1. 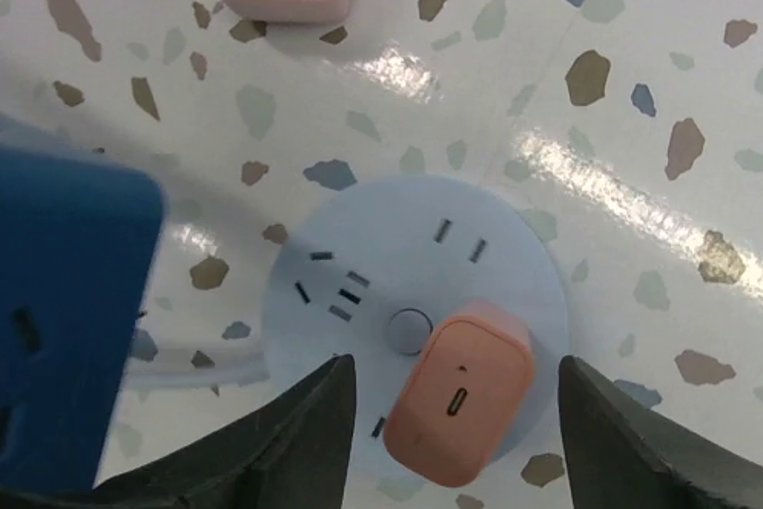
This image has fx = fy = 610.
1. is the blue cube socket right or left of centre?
left
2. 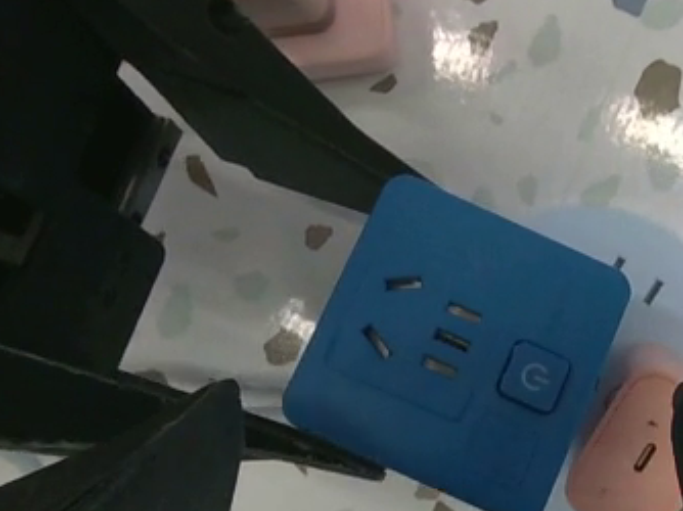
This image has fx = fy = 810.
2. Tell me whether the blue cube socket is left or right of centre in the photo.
right
